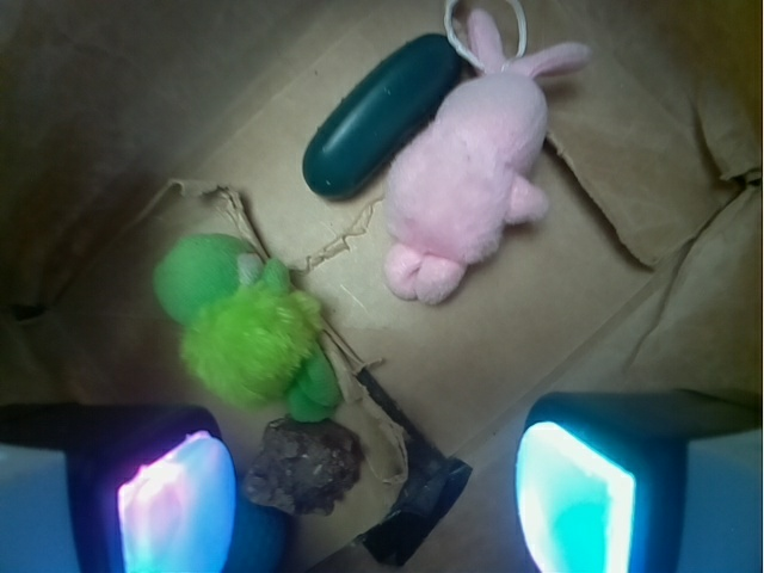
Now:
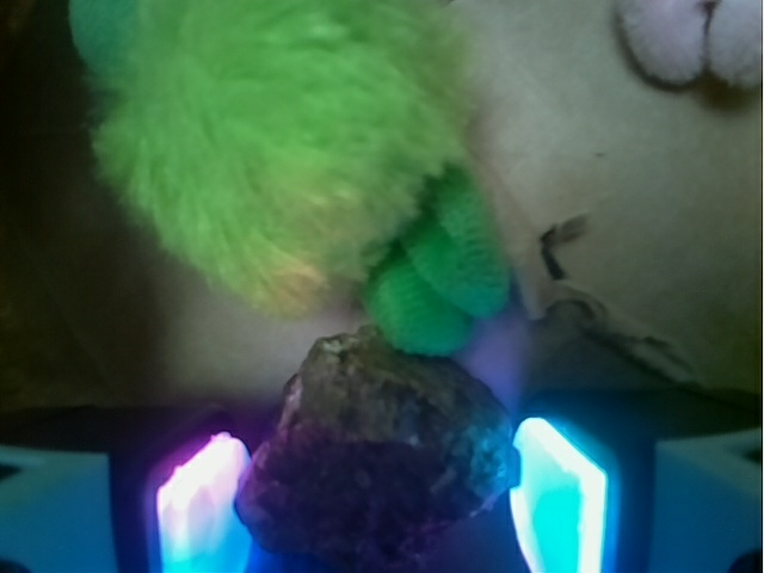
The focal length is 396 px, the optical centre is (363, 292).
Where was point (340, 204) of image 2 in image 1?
[268, 379]
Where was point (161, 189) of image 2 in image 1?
[208, 373]
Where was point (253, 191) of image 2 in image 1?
[241, 375]
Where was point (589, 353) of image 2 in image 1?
[387, 412]
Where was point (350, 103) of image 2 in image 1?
[269, 350]
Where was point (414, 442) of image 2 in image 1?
[305, 456]
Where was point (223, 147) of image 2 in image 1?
[230, 363]
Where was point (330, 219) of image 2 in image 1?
[266, 381]
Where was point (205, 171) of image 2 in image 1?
[224, 369]
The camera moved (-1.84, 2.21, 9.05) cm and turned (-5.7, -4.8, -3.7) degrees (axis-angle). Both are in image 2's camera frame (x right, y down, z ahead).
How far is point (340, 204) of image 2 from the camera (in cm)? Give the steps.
Match in image 1: (268, 379)
Lens distortion: small
Without the rotation = (268, 379) rotated by (5.7, 4.8, 3.7) degrees = (300, 332)
Parallax in y = 332 − 204 = 128 px
Pixels from centre = 332 − 292 = 40 px
Depth = (focal length × move down − pixels from centre × move ahead) / parallax = (396 × 2.21 − 40 × 9.05) / 128 = (875.16 − 362) / 128 = 513.16 / 128 = 4.0 cm
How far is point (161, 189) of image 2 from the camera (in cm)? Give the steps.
Match in image 1: (208, 373)
Lens distortion: small
Without the rotation = (208, 373) rotated by (5.7, 4.8, 3.7) degrees = (244, 322)
Parallax in y = 322 − 189 = 133 px
Pixels from centre = 322 − 292 = 30 px
Depth = (focal length × move down − pixels from centre × move ahead) / parallax = (396 × 2.21 − 30 × 9.05) / 133 = (875.16 − 271.5) / 133 = 603.66 / 133 = 4.5 cm
